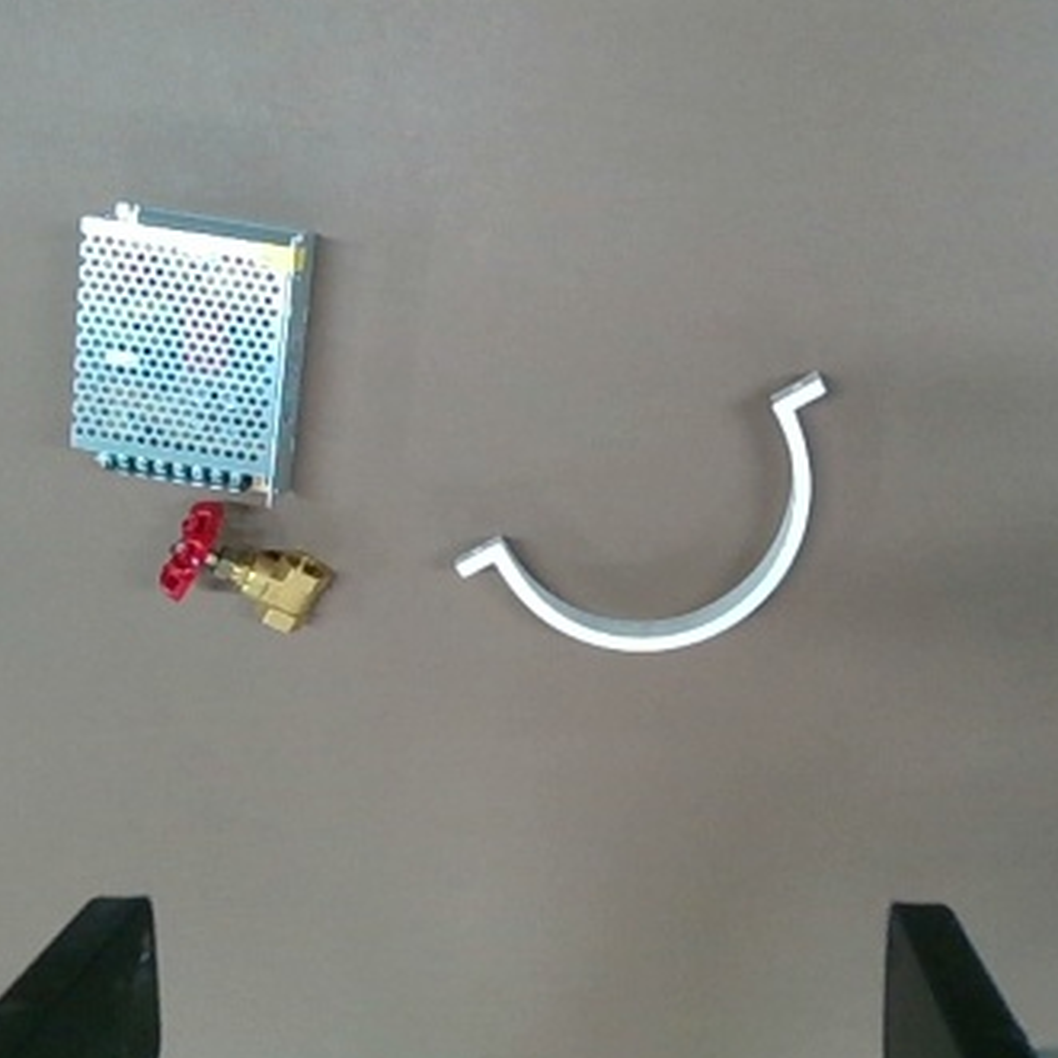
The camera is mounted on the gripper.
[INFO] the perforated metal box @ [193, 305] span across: 10.4cm
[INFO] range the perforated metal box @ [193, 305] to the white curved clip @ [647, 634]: 26.7cm
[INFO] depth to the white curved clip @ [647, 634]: 61.8cm
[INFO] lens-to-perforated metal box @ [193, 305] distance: 57.1cm
